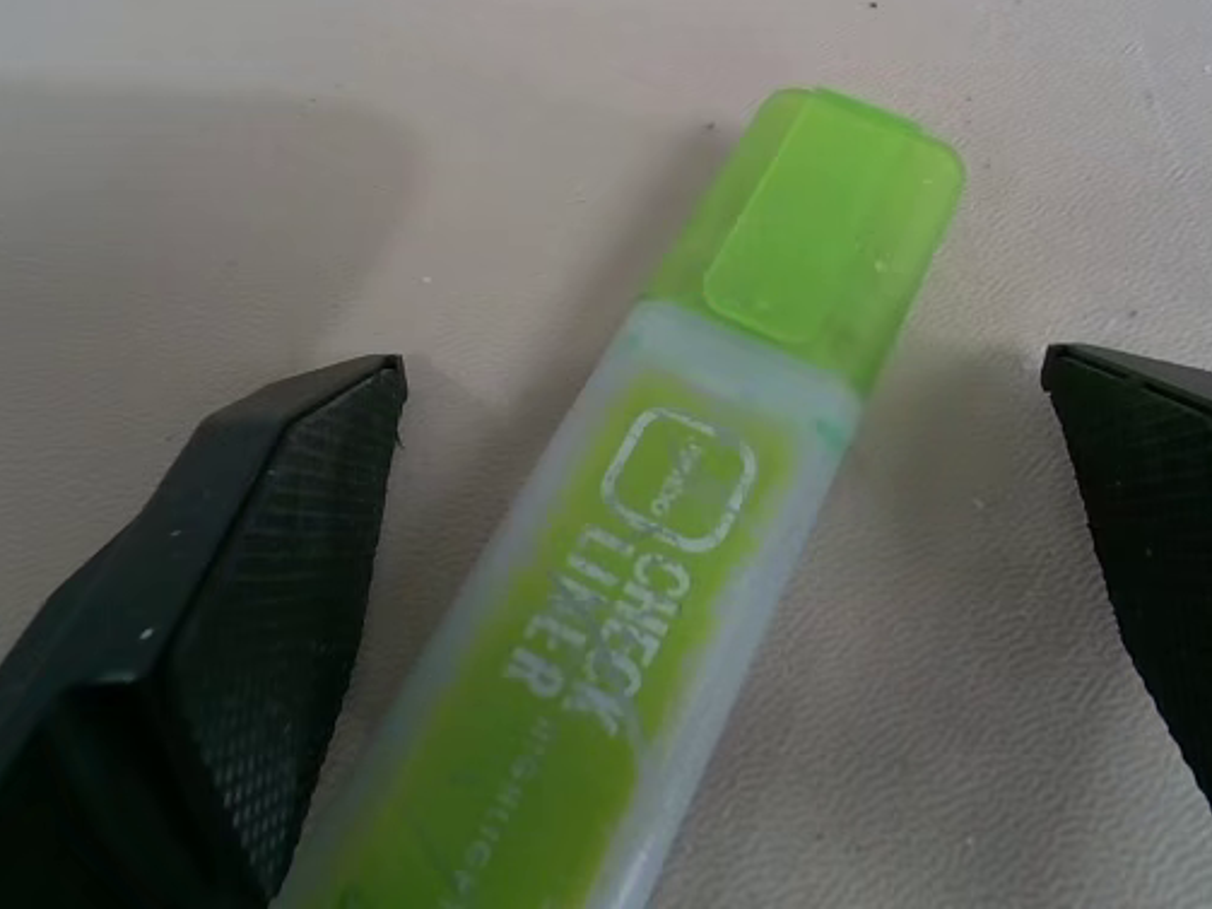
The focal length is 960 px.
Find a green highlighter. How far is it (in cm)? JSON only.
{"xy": [531, 770], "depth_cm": 7.0}
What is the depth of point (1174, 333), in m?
0.108
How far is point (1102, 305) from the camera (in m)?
0.110
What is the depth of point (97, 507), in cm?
9.6
